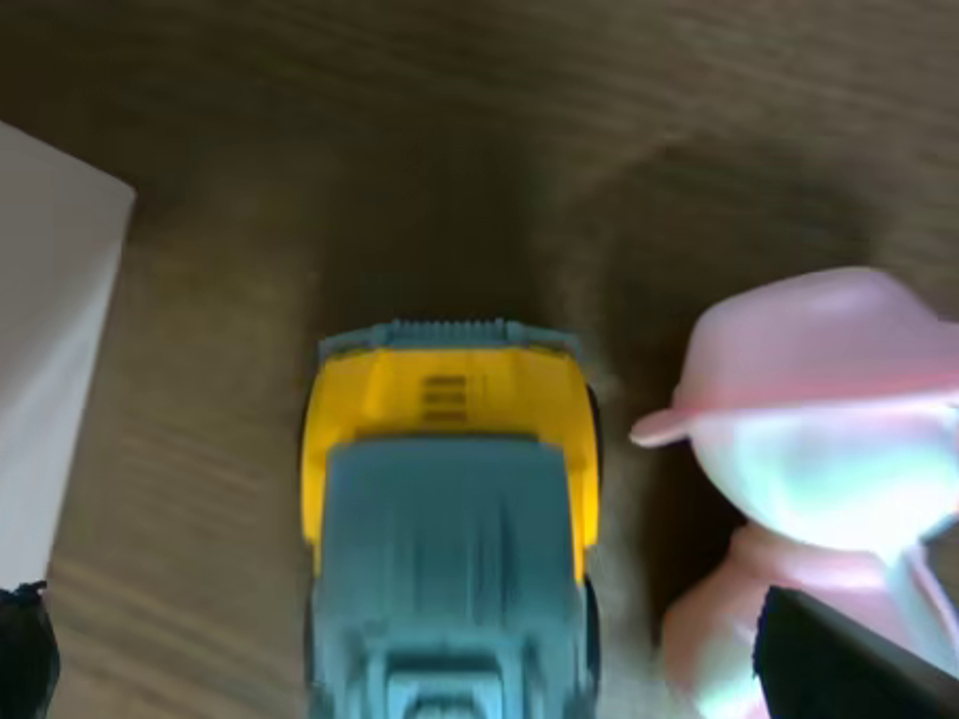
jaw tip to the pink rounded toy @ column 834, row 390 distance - 8.6 centimetres
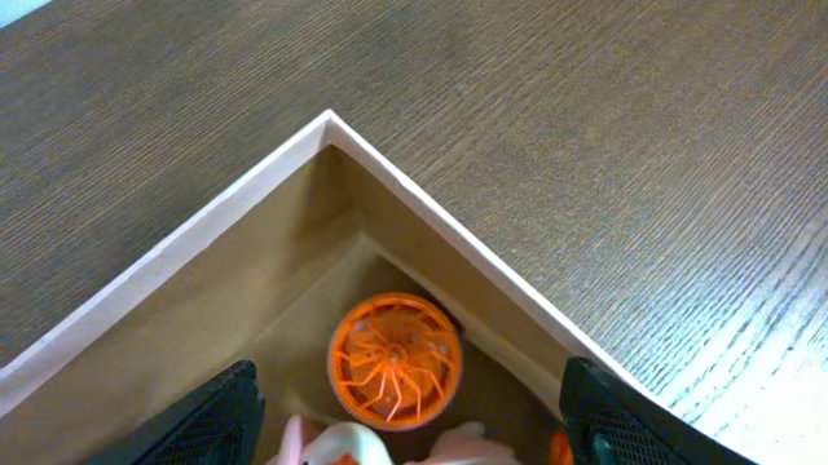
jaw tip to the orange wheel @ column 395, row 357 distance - 6.2 centimetres
